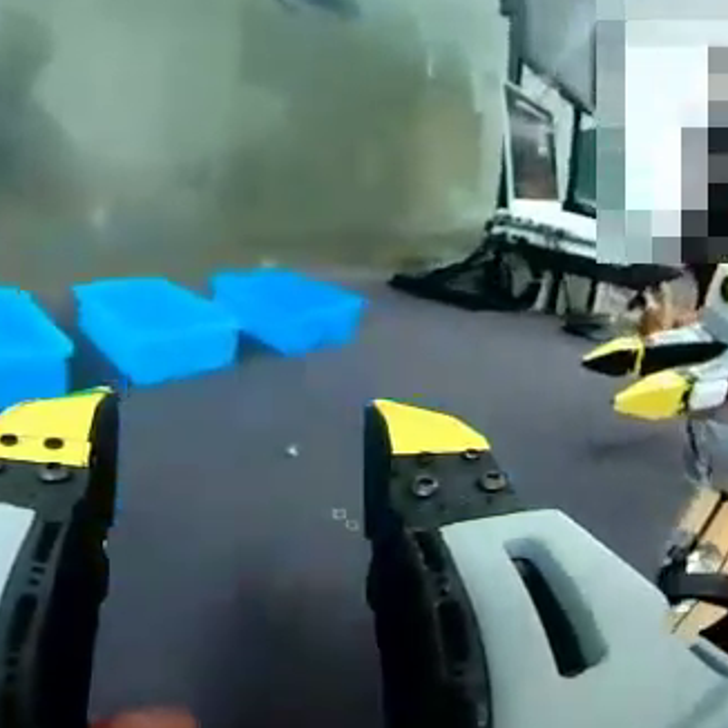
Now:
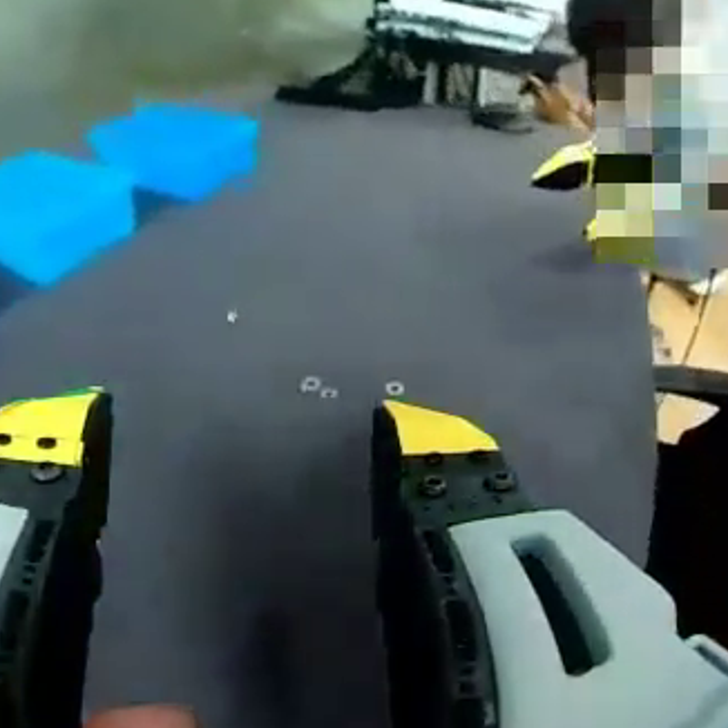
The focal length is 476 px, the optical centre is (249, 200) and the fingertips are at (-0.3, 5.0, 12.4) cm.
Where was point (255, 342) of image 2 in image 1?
[307, 478]
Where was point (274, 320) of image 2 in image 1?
[330, 462]
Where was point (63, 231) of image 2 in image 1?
[167, 343]
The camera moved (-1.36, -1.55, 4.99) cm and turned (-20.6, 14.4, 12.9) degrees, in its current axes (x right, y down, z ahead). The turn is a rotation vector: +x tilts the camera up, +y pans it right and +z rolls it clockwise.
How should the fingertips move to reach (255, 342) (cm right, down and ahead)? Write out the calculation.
In image 1: (307, 478)
Lens distortion: too large to triangulate
Estimated depth: about 27.9 cm
Right of the camera: about 0.4 cm
Down from the camera: about 8.6 cm
Offset = (right, down, depth) - fingertips = (0.4, 8.6, 27.9) - (-0.3, 5.0, 12.4) = (0.7, 3.6, 15.5) cm
Between the fingers? no
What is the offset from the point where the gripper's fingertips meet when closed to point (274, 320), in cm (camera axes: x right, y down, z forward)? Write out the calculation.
In image 1: (330, 462)
Lens distortion: too large to triangulate
Estimated depth: about 29.6 cm
Right of the camera = (x - centre x) * depth / focal length = (274 - 249) * 29.6 / 476 = 1.6 cm
Down from the camera = (y - centre y) * depth / focal length = (320 - 200) * 29.6 / 476 = 7.5 cm
Offset = (right, down, depth) - fingertips = (1.6, 7.5, 29.6) - (-0.3, 5.0, 12.4) = (1.9, 2.5, 17.2) cm
Between the fingers? no
